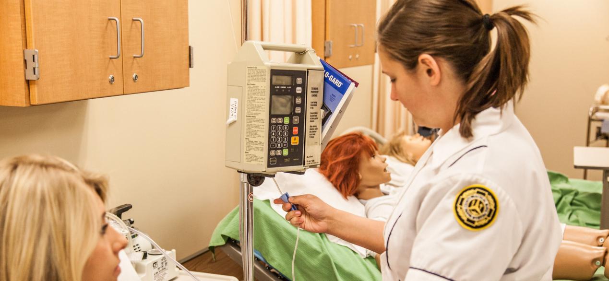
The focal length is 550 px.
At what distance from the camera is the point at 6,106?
1724mm

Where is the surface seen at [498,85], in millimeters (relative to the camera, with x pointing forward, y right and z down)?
(1066, 379, -108)

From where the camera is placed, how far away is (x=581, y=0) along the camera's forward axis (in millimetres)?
4609

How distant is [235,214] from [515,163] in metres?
1.54

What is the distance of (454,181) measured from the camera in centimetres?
101

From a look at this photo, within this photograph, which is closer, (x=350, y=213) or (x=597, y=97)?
(x=350, y=213)

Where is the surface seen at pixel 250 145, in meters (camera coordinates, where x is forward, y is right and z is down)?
(1.22, -0.12, 0.01)

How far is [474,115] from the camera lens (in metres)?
1.08

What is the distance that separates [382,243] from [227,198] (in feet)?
4.72

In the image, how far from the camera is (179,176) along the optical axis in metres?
2.52

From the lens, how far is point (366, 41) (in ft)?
9.26

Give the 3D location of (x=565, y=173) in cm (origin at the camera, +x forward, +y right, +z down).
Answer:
(488, 232, 29)

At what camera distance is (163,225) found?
97.0 inches

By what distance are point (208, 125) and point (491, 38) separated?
1710 mm

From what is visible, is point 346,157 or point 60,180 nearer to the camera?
point 60,180

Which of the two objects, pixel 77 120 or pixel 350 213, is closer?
pixel 350 213

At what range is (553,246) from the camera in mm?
1104

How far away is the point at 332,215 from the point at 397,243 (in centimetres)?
41

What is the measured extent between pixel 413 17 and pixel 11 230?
0.86 m

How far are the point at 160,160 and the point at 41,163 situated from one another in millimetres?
1367

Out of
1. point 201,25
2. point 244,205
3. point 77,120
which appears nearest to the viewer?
point 244,205

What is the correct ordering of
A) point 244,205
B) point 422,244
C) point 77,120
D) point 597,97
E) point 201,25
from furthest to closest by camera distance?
point 597,97
point 201,25
point 77,120
point 244,205
point 422,244

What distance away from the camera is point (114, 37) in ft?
5.08
